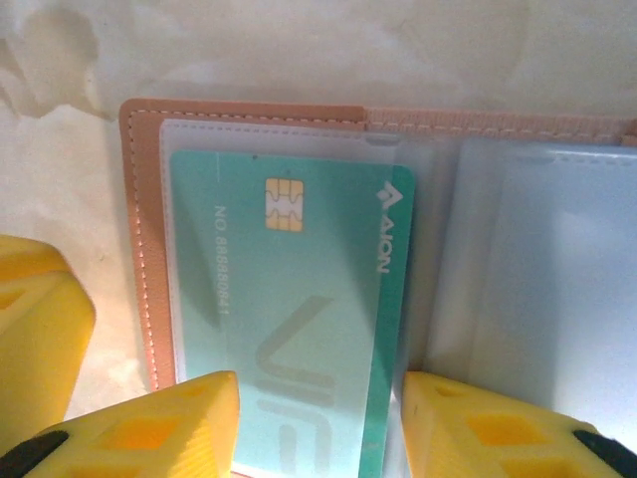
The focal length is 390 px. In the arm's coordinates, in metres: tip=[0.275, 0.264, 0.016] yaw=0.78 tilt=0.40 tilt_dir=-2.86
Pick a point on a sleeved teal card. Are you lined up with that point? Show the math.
Sleeved teal card: at (289, 329)
Going straight down, the gripper lands at: (322, 389)
Gap right in the image ≈ -0.008 m
Gap up in the image ≈ 0.015 m
Image right, in the arm's axes = (cos(yaw), sin(yaw)) = (cos(0.78), sin(0.78)) = (0.711, 0.703)
Image up, in the arm's axes = (-sin(yaw), cos(yaw)) = (-0.703, 0.711)
Move = gap right × image right + gap up × image up = -0.008 × (0.711, 0.703) + 0.015 × (-0.703, 0.711) = (-0.016, 0.005) m
New position = tip + move = (0.275, 0.264) + (-0.016, 0.005) = (0.259, 0.269) m
Distance to move = √((-0.016)² + 0.005²) = 0.017 m
Lined up (within 0.02 m)? 0.017 < 0.02, so yes
